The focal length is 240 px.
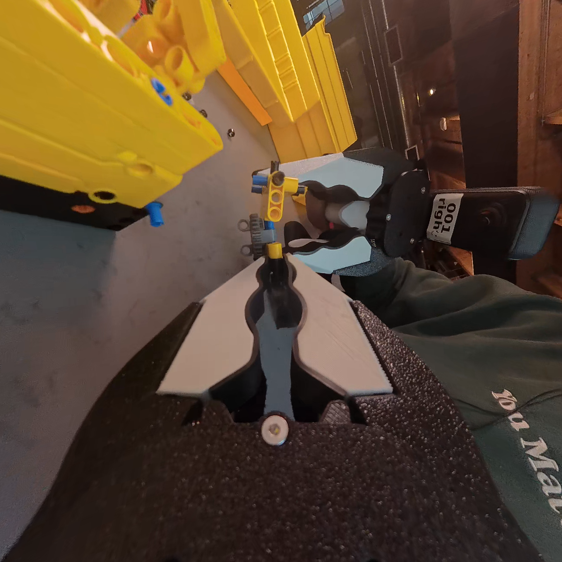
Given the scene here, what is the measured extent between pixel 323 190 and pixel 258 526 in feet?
0.565

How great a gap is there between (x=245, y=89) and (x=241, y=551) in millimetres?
411

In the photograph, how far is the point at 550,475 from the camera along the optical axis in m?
0.164

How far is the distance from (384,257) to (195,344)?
0.189 meters

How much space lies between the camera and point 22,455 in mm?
66

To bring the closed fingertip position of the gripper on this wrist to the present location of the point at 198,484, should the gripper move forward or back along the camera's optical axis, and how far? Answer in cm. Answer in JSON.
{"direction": "back", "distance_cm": 10.8}

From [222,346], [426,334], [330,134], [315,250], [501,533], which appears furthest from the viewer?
[330,134]

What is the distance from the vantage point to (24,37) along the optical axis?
0.109 ft

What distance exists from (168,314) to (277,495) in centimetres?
10.1

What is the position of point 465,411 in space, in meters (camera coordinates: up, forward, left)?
(-0.118, 0.215, -0.168)

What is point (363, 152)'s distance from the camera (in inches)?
6.67

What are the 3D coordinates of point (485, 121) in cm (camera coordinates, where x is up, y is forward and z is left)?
(206.7, 306.4, -265.7)

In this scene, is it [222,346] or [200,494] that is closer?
[200,494]

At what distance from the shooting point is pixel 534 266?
12.157 ft

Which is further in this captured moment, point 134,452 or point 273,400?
point 273,400

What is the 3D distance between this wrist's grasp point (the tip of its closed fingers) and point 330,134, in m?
0.347

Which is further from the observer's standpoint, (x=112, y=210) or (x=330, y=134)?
(x=330, y=134)

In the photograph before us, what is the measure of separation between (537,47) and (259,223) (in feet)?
14.739

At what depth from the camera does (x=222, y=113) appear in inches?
10.39

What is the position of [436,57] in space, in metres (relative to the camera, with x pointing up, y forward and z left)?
(3.679, 3.876, -2.553)

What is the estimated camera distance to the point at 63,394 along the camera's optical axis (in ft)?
0.252

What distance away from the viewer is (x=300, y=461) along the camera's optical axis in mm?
47

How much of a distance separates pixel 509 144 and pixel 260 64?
171.55 inches

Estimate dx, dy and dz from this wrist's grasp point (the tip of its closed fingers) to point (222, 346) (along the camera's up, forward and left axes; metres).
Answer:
(-0.036, -0.076, 0.019)

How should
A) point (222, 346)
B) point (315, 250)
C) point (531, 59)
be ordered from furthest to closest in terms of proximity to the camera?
point (531, 59)
point (315, 250)
point (222, 346)

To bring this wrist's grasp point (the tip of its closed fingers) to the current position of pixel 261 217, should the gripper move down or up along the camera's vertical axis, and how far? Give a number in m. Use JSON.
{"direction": "up", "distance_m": 0.021}

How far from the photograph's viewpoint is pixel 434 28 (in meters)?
3.552
